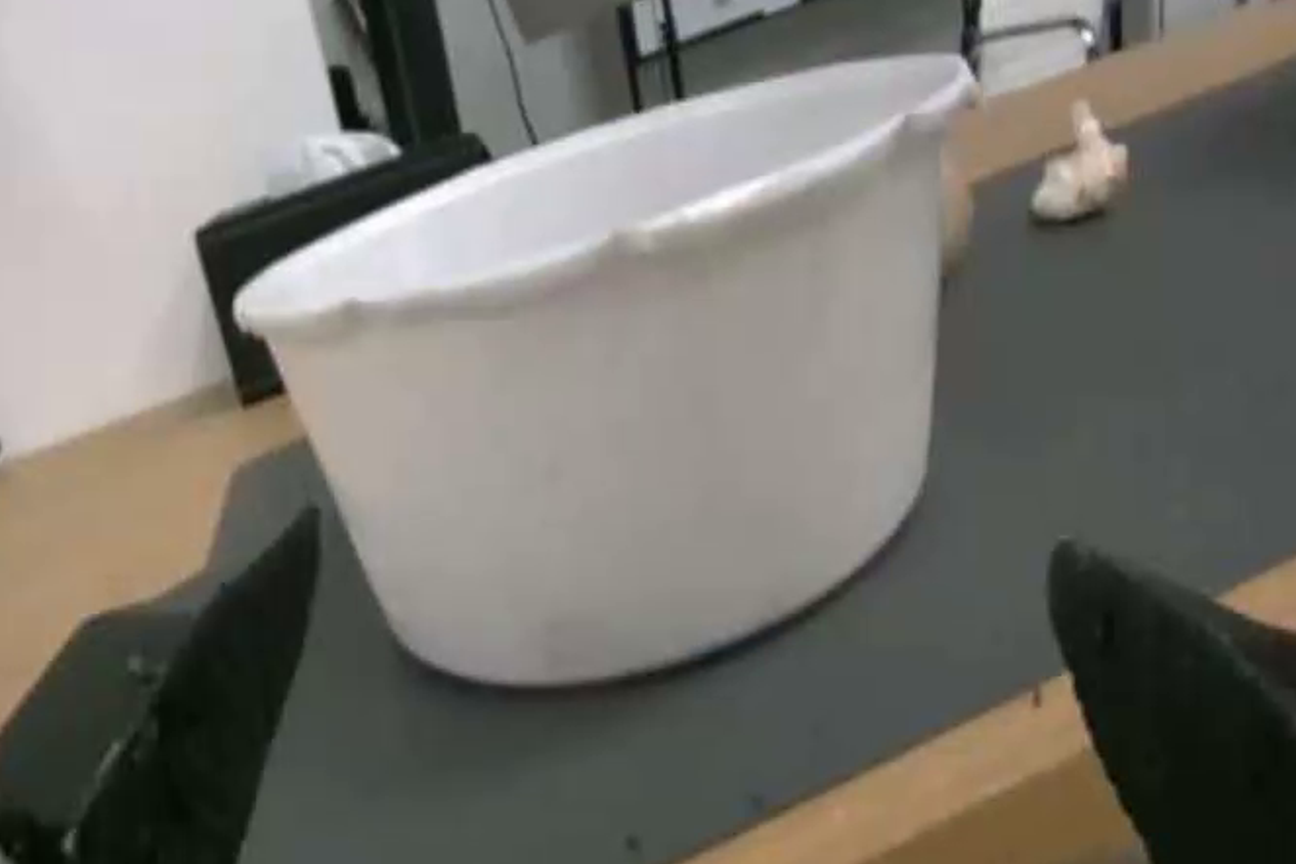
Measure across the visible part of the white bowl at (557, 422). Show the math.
Real span ≈ 17.4 cm
Endpoints: (338, 501), (938, 286)
Apparent span = √((938 - 338)² + (501 - 286)²) = 637 px
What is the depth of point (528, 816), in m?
0.231
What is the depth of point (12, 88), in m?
0.693
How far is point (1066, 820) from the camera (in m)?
0.209
